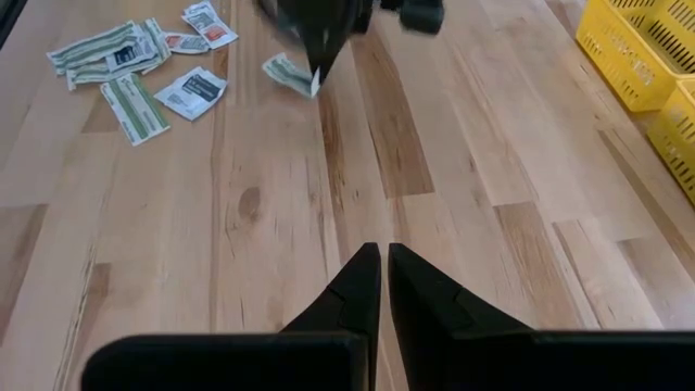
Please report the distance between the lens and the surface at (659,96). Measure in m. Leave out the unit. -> 0.320
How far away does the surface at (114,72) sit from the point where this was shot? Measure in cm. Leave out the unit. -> 34.1
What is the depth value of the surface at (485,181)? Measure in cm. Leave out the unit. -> 30.4
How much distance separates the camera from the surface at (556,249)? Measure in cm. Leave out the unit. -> 27.4
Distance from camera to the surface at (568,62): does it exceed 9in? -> yes
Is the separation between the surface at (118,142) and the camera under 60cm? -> yes
